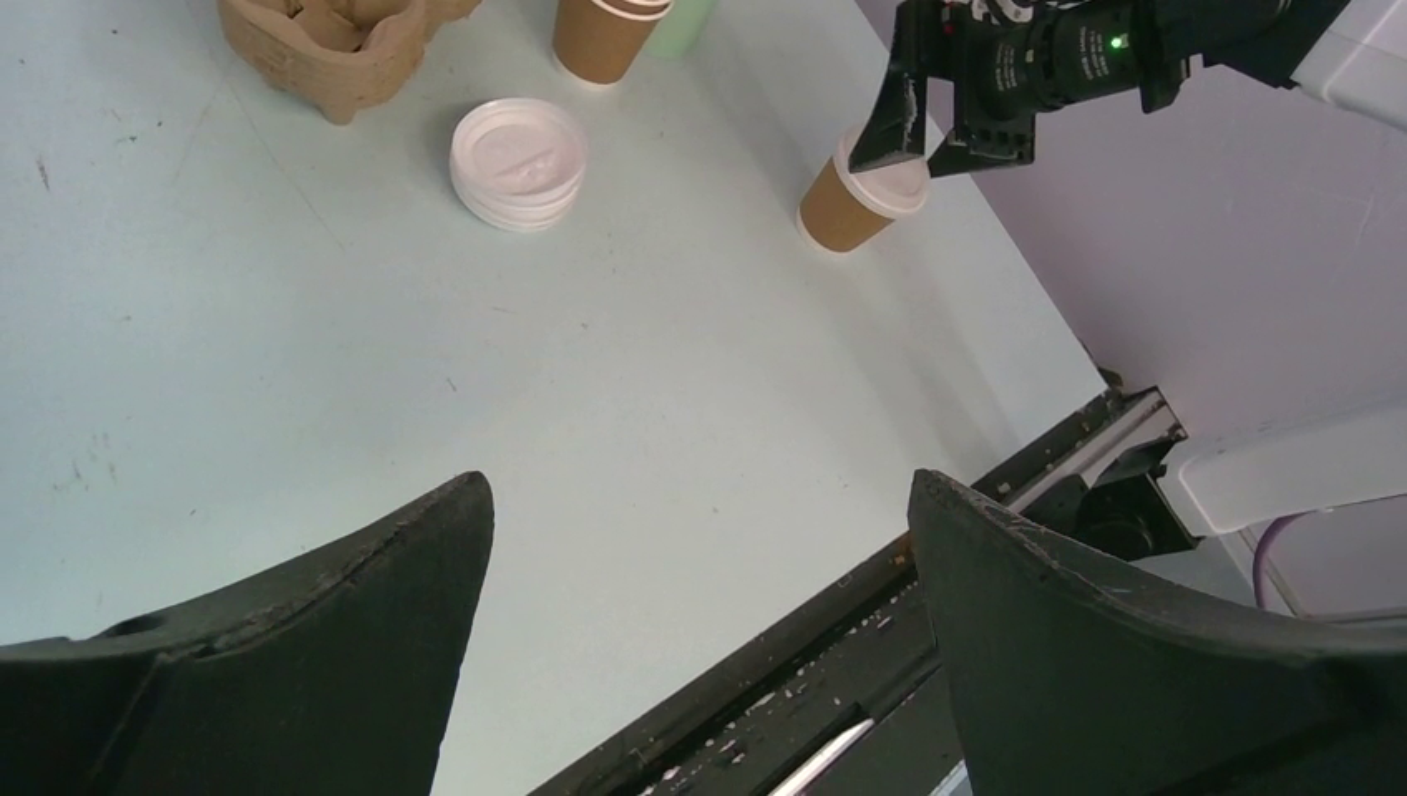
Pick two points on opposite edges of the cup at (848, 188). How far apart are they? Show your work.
Physical size ~ 7.3 cm
Opposite edges: (822, 172), (896, 220)
Apparent size = sqrt((896 - 822)**2 + (220 - 172)**2) = 88 px
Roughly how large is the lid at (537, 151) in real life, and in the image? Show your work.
Physical size ~ 9.2 cm
Opposite edges: (452, 151), (586, 151)
Apparent size = 586 - 452 = 134 px
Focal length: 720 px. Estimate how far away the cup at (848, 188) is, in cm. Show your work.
Distance from the camera = focal length * physical size / apparent size = 720 * 7.3 / 88 = 59.7 cm
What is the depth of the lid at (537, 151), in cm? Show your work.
Distance from the camera = focal length * physical size / apparent size = 720 * 9.2 / 134 = 49.4 cm
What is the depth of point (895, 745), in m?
0.49
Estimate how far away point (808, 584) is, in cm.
51.5
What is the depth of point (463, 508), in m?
0.13
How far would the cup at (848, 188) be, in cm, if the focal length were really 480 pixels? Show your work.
Distance from the camera = focal length * physical size / apparent size = 480 * 7.3 / 88 = 39.8 cm
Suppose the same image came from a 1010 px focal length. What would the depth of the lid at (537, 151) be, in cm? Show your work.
Distance from the camera = focal length * physical size / apparent size = 1010 * 9.2 / 134 = 69.3 cm
